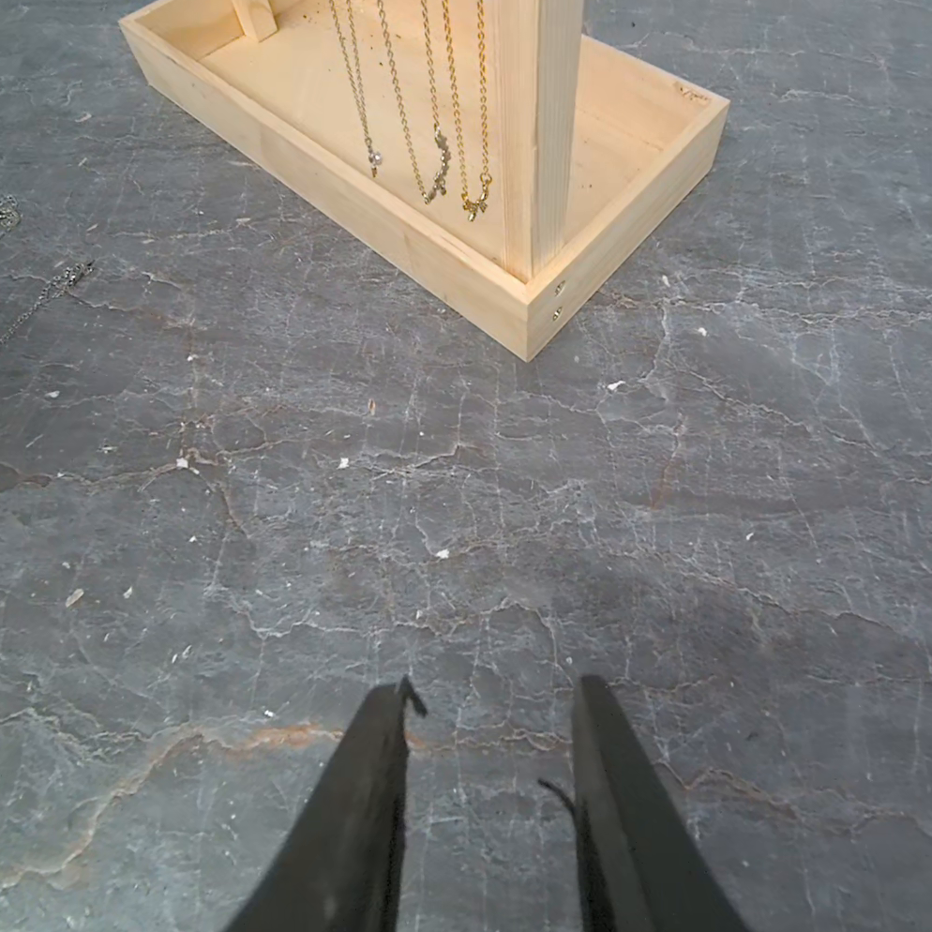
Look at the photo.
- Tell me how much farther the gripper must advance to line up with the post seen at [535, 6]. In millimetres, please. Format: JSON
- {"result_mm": 136}
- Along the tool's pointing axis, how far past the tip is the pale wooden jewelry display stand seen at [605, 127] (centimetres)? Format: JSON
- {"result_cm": 31}
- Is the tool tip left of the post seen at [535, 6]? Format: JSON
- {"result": true}
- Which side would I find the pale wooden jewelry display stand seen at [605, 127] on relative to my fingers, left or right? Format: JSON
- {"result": "right"}
